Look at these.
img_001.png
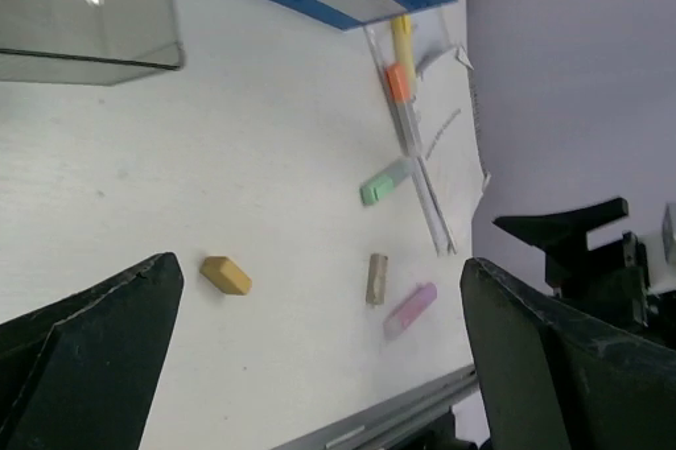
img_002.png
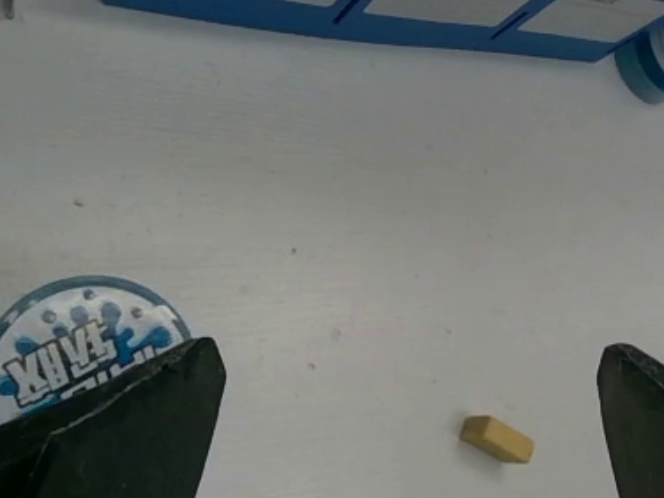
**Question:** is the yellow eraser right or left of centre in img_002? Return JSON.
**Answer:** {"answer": "right"}

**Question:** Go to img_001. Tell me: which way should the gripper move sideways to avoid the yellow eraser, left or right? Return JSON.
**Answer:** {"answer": "right"}

